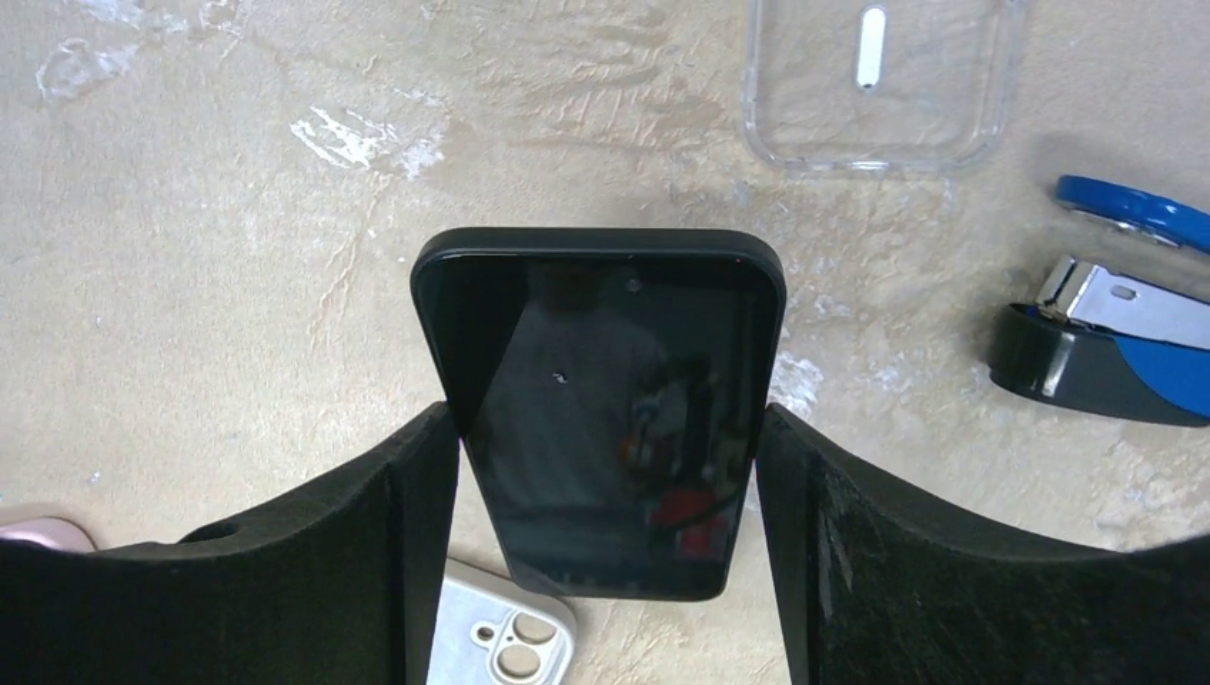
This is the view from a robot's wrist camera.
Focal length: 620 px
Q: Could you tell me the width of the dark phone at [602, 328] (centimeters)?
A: Around 6.8 cm across.
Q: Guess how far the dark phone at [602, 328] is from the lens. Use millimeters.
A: Maybe 128 mm.
